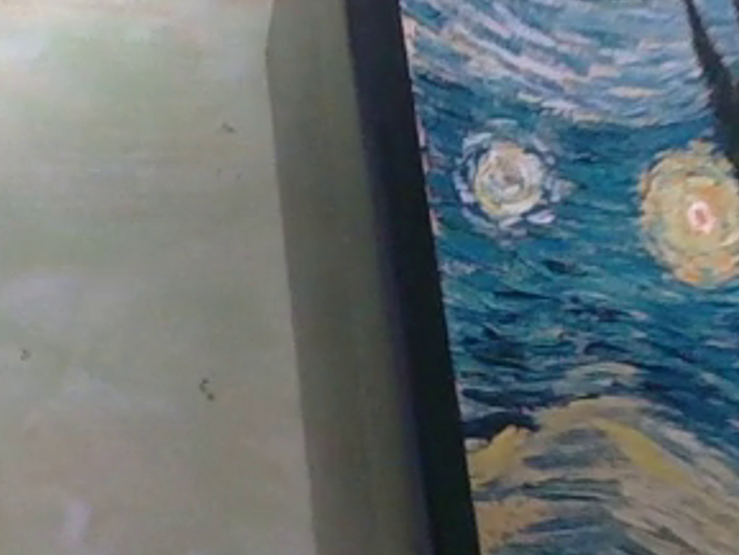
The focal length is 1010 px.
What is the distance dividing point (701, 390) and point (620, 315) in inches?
0.44

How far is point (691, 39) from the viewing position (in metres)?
0.109

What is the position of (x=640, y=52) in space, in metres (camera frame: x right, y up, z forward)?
(0.030, 0.025, 0.107)

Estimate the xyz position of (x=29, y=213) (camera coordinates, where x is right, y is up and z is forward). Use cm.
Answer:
(-5.7, 1.1, 17.8)

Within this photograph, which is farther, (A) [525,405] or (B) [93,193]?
(B) [93,193]

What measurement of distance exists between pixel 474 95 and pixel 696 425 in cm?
4.0

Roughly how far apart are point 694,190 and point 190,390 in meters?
0.099

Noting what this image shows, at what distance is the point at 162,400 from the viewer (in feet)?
0.568

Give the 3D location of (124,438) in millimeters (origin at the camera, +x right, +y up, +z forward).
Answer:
(-39, -26, 170)

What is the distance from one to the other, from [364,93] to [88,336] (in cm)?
9.1

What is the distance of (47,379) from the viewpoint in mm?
171

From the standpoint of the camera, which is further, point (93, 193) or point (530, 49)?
point (93, 193)

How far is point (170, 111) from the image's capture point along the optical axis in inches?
7.40

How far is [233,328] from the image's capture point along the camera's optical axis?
17.9 cm

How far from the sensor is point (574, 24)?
107 millimetres

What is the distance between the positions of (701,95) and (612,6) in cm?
1.4

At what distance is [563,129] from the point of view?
0.338ft

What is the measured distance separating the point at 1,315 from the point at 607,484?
0.379 ft

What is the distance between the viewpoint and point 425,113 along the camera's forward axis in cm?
10.1

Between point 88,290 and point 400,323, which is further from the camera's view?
point 88,290

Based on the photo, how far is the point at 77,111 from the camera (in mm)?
185
